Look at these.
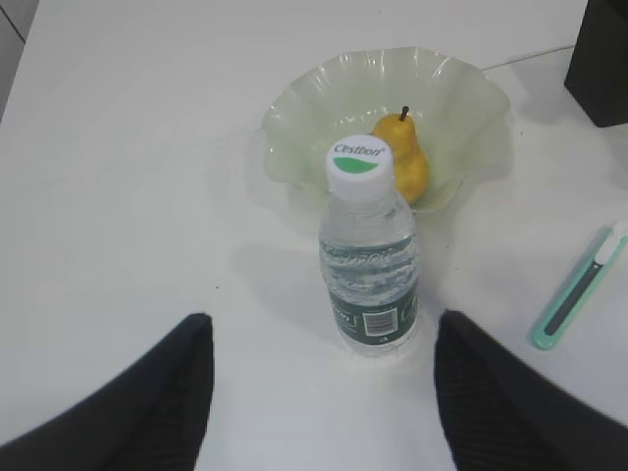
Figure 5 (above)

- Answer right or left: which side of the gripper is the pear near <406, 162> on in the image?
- Right
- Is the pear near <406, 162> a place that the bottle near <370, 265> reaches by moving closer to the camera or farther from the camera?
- Farther
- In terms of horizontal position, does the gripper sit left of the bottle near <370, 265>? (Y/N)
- Y
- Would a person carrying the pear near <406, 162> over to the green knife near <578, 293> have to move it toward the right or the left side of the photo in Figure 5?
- Right
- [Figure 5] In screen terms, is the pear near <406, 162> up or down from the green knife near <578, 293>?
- Up
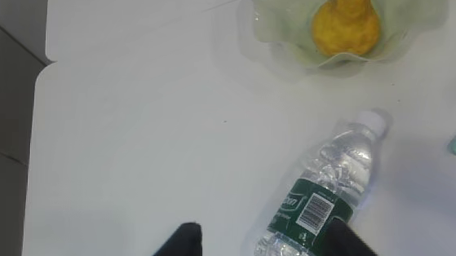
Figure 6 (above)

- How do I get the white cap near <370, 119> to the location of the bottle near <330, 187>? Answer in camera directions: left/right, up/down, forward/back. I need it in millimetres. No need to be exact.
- 45 millimetres to the left, then 62 millimetres down, then 33 millimetres back
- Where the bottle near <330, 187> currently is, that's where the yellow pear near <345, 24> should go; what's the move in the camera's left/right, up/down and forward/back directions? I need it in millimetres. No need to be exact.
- 29 millimetres to the left, then 165 millimetres down, then 71 millimetres back
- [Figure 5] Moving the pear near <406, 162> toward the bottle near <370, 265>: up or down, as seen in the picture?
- Down
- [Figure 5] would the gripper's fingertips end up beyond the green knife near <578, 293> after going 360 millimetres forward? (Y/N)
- Y
